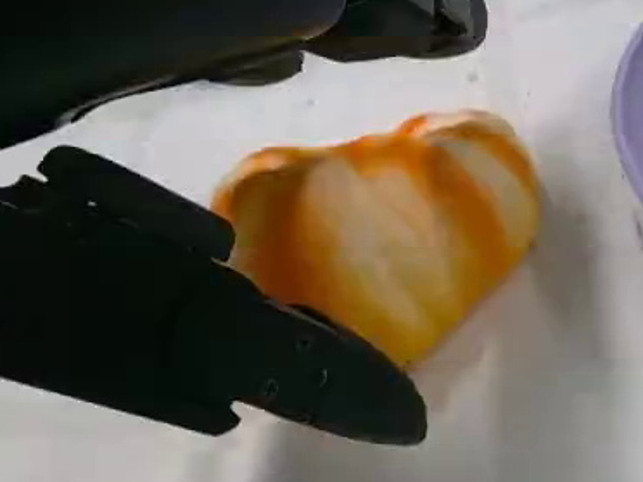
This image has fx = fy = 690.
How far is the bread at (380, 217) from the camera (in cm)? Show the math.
Real size ≈ 6.1 cm
Endpoints: (363, 136), (411, 361)
Apparent size = √((411 − 363)² + (361 − 136)²) = 230 px
Depth = focal length × real size / apparent size = 690 × 6.1 / 230 = 18.3 cm
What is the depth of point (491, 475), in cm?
15.7
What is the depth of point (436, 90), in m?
0.28
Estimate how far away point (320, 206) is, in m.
0.17
